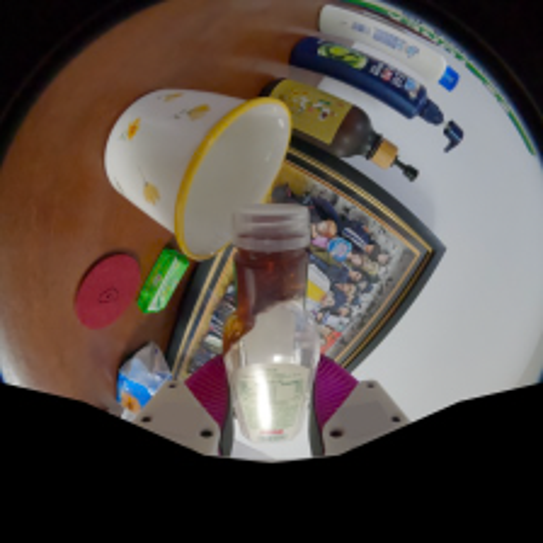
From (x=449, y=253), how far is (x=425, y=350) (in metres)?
0.234

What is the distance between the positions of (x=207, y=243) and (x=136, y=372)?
0.253 metres

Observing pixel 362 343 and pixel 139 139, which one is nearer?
pixel 139 139

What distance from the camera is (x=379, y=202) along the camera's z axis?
25.9 cm

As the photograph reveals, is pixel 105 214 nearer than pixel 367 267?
Yes

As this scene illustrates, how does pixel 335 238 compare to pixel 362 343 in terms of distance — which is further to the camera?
pixel 362 343

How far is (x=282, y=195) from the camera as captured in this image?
0.286 meters

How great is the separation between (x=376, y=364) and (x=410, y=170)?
0.408m

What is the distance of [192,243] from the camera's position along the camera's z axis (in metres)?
0.101

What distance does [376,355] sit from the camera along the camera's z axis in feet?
1.317

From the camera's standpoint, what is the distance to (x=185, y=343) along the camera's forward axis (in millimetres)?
375

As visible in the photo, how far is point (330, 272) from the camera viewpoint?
1.041ft

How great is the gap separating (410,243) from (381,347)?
239 mm

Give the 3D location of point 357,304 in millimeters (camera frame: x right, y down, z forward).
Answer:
(144, 57, 336)

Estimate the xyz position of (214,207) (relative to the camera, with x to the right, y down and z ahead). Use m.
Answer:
(-0.036, -0.039, 0.125)

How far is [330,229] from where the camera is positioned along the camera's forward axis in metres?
0.295

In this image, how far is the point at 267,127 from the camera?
4.10 inches

